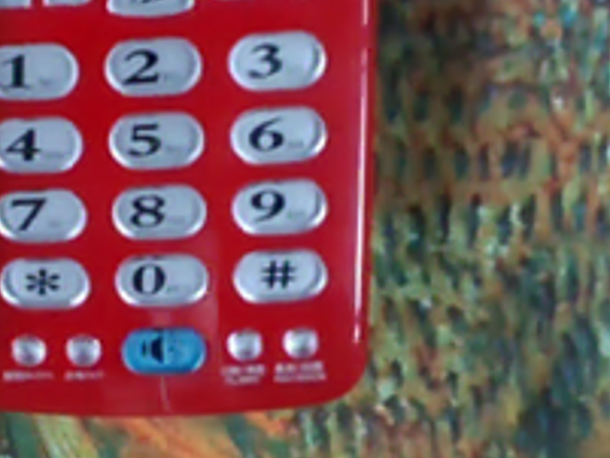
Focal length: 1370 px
Question: Is pixel (368, 204) in excess of 0.2 m from the lens?
Answer: Yep.

Question: For this photo, is pixel (371, 371) or pixel (277, 53) closer to the camera?
Answer: Pixel (277, 53).

Question: How much is the distance from pixel (368, 204) to pixel (277, 53)?
Answer: 0.046 m.

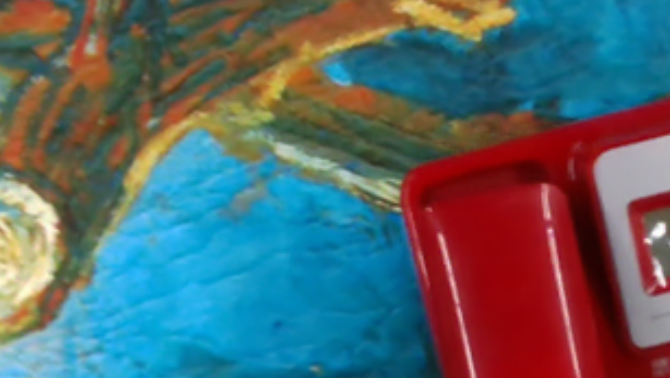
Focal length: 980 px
Question: Is pixel (22, 280) in excess of 0.2 m from the lens?
Answer: Yep.

Question: For this photo, is pixel (461, 228) or pixel (182, 293) closer to the camera?
Answer: Pixel (461, 228).

Question: How much is the distance from pixel (413, 326) to pixel (22, 280)?
Answer: 0.147 m.

